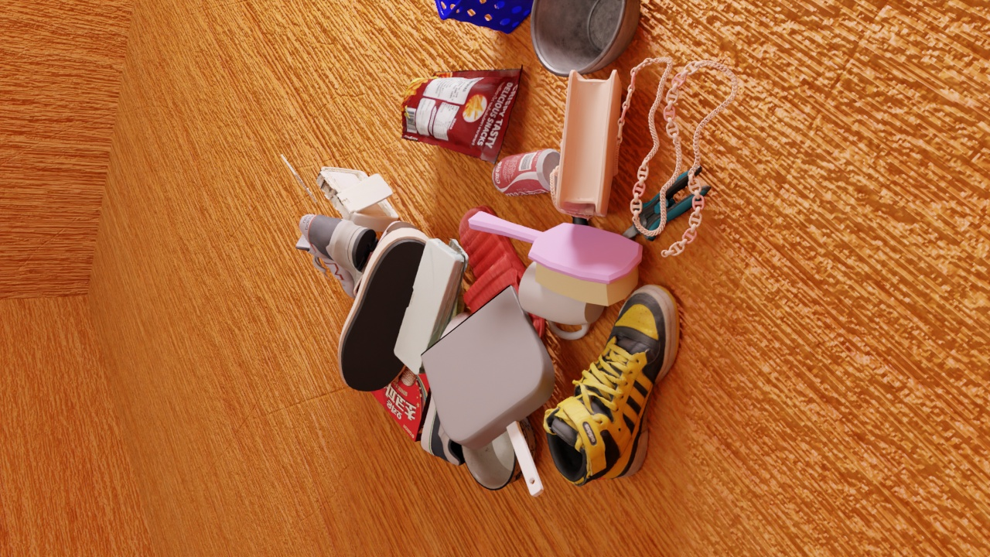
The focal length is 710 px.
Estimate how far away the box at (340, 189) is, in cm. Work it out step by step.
Edge pixels: (281, 156), (392, 194)
True size across the view ≈ 19.4 cm
Apparent size = √((392 - 281)² + (194 - 156)²) = 117 px
Distance from the camera = focal length · true size / apparent size = 710 · 19.4 / 117 = 117.7 cm
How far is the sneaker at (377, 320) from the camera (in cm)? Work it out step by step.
Edge pixels: (397, 228), (367, 392)
True size across the view ≈ 26.1 cm
Apparent size = √((397 - 367)² + (392 - 228)²) = 167 px
Distance from the camera = focal length · true size / apparent size = 710 · 26.1 / 167 = 111.0 cm
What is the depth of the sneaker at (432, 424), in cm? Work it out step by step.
Edge pixels: (457, 314), (453, 464)
True size across the view ≈ 21.8 cm
Apparent size = √((457 - 453)² + (464 - 314)²) = 150 px
Distance from the camera = focal length · true size / apparent size = 710 · 21.8 / 150 = 103.2 cm
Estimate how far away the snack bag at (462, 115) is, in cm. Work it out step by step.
Edge pixels: (402, 113), (511, 113)
True size across the view ≈ 15.5 cm
Apparent size = 511 - 402 = 109 px
Distance from the camera = focal length · true size / apparent size = 710 · 15.5 / 109 = 101.0 cm
